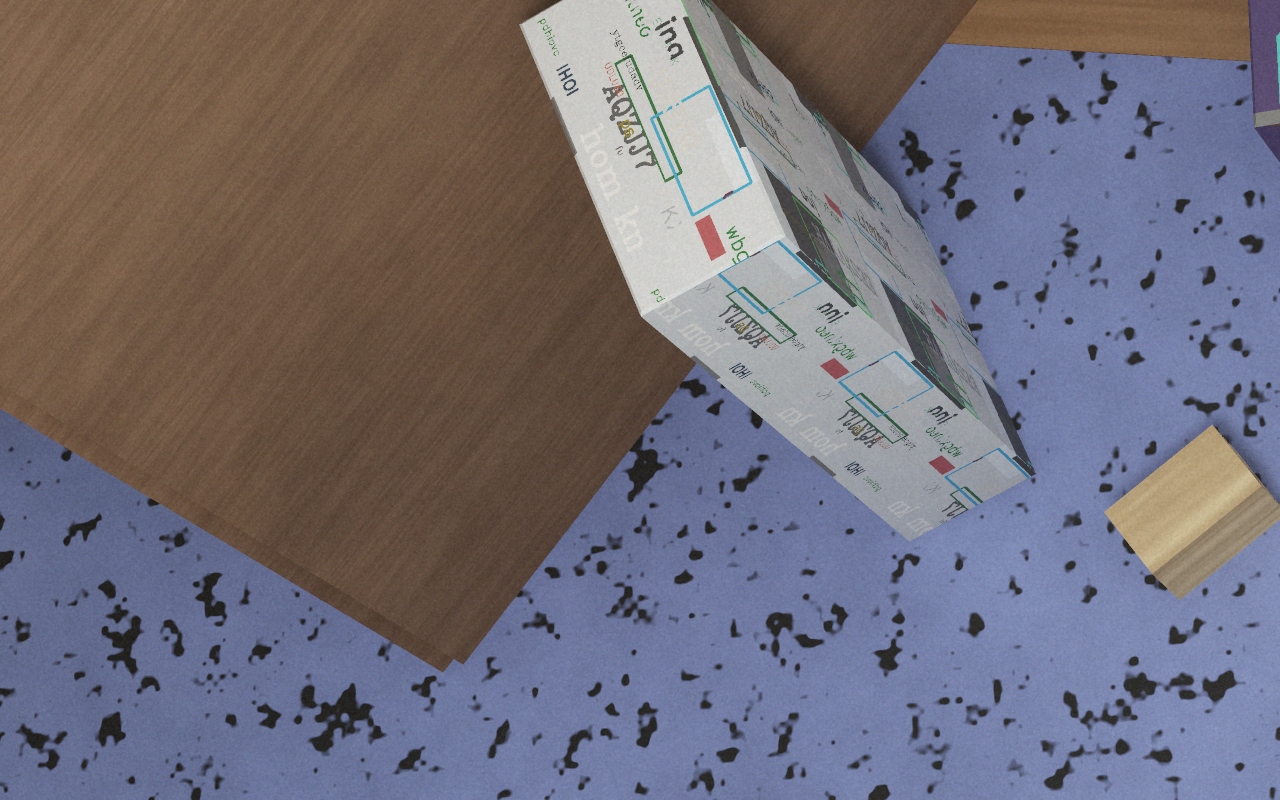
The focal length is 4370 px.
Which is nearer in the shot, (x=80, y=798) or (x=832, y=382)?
(x=832, y=382)

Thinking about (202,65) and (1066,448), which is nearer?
(202,65)

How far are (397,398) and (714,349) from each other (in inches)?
4.44

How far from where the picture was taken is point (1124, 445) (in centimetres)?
115.5

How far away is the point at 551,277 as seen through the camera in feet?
3.729

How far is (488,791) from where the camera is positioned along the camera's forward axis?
1.198 m

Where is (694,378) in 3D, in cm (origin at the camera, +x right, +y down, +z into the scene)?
(1.5, -0.6, 121.3)

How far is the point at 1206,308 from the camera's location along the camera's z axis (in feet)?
3.801

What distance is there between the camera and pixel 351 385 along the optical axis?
43.23 inches

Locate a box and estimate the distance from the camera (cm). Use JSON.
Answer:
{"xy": [777, 254], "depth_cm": 100.8}

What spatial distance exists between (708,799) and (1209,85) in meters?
0.235

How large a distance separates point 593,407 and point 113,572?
169mm

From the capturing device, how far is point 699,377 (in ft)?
3.976

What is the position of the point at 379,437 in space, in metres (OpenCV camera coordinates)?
(-0.067, 0.010, 1.120)

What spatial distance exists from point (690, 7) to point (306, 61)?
0.094 meters

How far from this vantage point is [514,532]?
1.193 metres

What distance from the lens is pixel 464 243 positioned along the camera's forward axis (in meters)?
1.099

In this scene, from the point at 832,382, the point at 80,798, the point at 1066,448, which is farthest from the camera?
the point at 80,798
